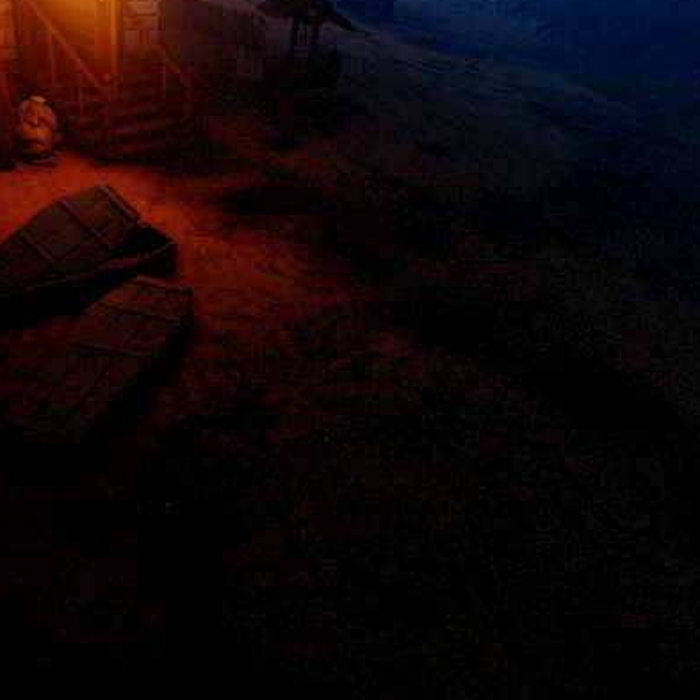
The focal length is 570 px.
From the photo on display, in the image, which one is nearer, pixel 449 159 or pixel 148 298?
pixel 148 298

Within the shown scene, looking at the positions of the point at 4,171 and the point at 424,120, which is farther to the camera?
the point at 424,120

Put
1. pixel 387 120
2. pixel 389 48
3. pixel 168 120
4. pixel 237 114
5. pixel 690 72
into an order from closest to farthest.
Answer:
1. pixel 168 120
2. pixel 237 114
3. pixel 387 120
4. pixel 389 48
5. pixel 690 72

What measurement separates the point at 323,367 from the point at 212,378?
0.97 meters

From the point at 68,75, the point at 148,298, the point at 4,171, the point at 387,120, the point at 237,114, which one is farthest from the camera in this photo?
the point at 387,120

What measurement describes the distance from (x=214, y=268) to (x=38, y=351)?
2.07 meters

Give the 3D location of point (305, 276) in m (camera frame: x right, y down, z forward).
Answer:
(-0.50, -0.83, 6.37)

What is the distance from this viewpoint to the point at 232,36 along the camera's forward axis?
17.0 meters

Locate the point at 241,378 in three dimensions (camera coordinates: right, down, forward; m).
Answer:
(-0.88, 0.22, 4.68)

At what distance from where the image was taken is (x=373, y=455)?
4.21 meters

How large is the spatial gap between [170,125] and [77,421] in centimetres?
673

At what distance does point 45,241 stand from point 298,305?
7.83 ft

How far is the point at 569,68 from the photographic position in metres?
30.4

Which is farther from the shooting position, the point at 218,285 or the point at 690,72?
the point at 690,72

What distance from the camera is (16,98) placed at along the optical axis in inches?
320

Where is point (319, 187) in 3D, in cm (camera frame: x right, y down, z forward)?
(-47, -254, 870)

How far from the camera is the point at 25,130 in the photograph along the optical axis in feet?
23.3

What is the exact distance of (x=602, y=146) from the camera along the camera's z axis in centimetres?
1494

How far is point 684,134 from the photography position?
19.8 metres

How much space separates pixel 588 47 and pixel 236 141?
34004mm

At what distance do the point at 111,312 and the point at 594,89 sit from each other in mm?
27671

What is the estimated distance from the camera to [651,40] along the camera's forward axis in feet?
107

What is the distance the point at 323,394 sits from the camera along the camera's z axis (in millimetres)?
4642
